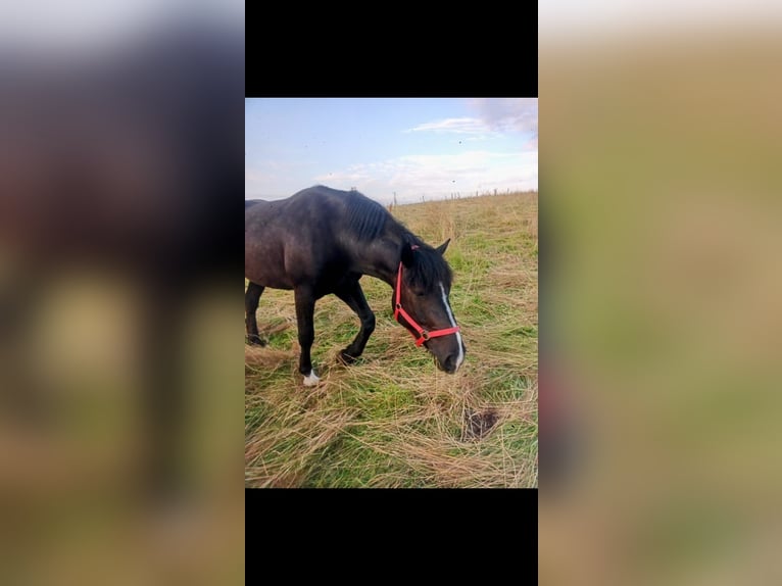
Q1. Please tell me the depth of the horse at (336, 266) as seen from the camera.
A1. Roughly 3.31 m.

